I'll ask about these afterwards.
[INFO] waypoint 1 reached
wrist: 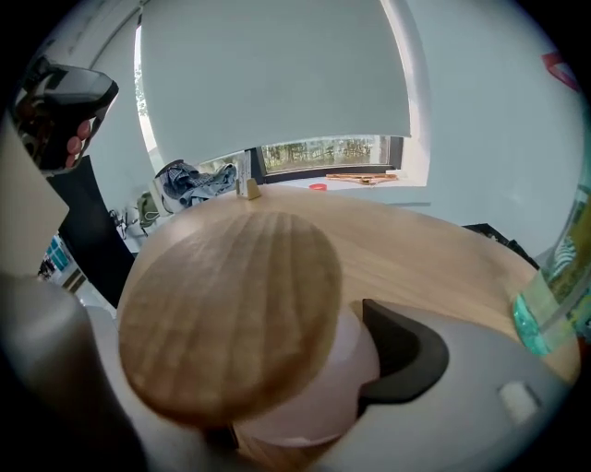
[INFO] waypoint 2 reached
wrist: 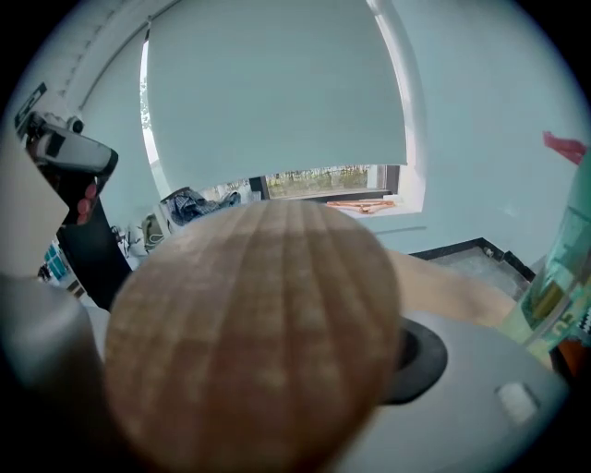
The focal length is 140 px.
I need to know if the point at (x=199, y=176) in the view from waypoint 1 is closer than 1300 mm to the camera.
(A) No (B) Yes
(B)

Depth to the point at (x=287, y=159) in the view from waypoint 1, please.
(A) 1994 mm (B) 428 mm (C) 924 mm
(C)

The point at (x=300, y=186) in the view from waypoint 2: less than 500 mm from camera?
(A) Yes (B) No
(B)

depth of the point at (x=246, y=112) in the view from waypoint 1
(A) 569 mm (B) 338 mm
(A)

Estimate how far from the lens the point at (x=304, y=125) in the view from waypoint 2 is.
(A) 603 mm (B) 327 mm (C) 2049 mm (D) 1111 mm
(A)

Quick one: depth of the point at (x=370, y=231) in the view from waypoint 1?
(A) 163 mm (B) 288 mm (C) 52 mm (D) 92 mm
(A)

